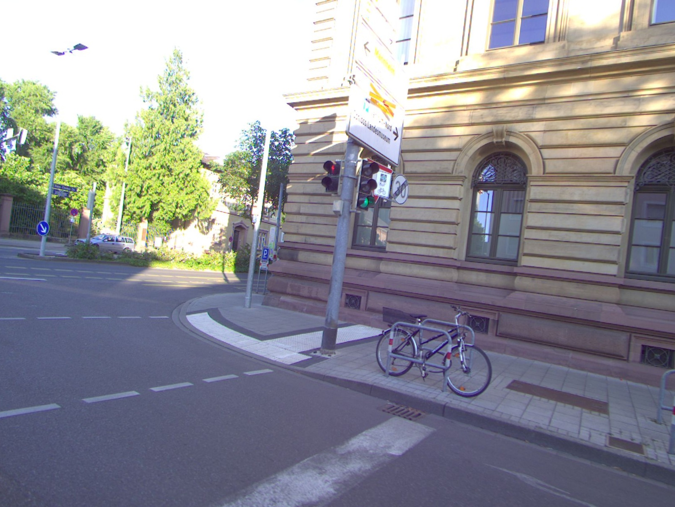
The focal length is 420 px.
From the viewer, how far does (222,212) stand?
5011 centimetres

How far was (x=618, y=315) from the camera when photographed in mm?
7298

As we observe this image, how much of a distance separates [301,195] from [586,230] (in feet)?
23.2

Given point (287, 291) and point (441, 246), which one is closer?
point (441, 246)

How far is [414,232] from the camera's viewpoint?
981cm

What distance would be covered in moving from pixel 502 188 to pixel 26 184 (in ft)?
125

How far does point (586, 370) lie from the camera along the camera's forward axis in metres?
7.44

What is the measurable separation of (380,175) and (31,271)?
12.6m

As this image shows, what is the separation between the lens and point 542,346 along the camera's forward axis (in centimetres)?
800

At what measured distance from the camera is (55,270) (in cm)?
1495

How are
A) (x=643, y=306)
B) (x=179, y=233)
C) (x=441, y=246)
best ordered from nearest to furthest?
(x=643, y=306) → (x=441, y=246) → (x=179, y=233)

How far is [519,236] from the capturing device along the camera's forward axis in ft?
29.8

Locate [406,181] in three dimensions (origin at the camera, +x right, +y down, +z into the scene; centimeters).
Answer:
(142, -143, 859)

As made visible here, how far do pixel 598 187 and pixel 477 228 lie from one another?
2566 mm

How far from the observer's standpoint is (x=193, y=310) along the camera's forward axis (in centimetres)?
1038

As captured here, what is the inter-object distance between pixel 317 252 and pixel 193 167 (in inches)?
1362

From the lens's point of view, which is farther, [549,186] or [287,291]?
[287,291]

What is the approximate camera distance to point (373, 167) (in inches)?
276

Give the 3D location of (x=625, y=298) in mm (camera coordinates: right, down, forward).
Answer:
(5444, 808, 7684)

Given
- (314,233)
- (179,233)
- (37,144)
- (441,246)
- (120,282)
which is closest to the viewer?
(441,246)

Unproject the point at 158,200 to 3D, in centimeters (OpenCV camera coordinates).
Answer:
(-1743, -497, 4148)

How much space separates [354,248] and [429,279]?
2505 mm

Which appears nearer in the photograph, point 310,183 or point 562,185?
point 562,185
